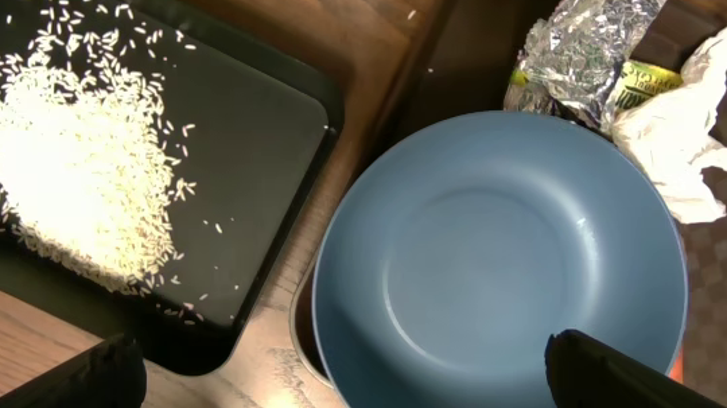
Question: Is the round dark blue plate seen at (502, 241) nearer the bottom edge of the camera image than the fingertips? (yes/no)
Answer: no

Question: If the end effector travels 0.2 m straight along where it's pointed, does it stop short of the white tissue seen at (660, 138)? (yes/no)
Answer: no

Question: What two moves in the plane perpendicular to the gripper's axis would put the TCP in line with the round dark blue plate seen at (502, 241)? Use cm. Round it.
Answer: right by 10 cm, down by 7 cm

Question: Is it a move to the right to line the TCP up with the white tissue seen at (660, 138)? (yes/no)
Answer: yes

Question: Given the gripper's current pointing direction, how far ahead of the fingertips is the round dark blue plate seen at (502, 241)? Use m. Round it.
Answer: about 0.17 m

